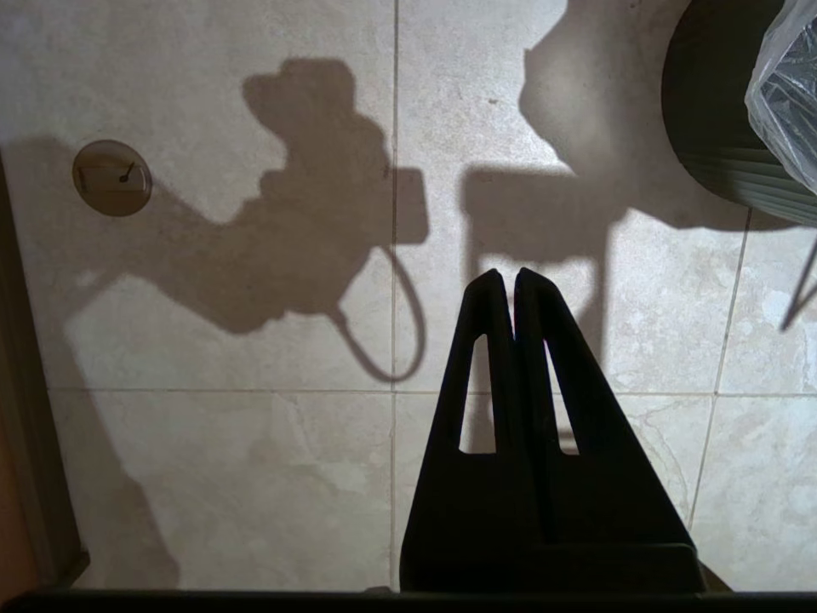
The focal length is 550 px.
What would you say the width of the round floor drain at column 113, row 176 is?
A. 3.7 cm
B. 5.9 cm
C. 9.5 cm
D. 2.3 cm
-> B
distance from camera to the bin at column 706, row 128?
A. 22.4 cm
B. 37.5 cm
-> B
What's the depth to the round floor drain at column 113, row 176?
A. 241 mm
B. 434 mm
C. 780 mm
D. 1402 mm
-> B
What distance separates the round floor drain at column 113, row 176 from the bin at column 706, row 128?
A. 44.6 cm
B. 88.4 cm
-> A
